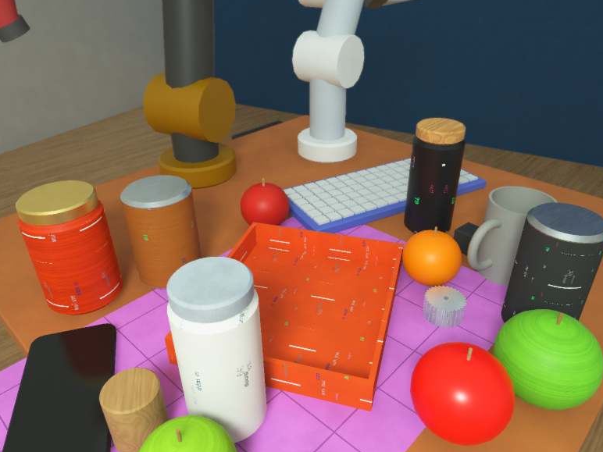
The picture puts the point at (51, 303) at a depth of 48.7 cm.
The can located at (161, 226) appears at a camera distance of 48.6 cm.
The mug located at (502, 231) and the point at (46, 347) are 46.9 cm apart.
